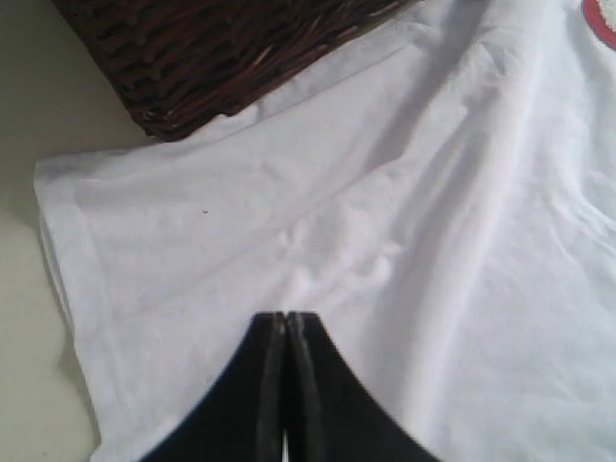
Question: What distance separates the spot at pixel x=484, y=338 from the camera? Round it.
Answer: 30 centimeters

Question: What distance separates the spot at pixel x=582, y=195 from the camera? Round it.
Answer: 33 centimeters

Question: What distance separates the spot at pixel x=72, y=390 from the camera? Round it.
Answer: 30 centimeters

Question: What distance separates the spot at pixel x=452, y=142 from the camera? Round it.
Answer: 35 centimeters

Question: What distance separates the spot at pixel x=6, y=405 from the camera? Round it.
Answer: 30 centimeters

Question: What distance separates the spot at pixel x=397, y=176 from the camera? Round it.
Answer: 34 centimeters

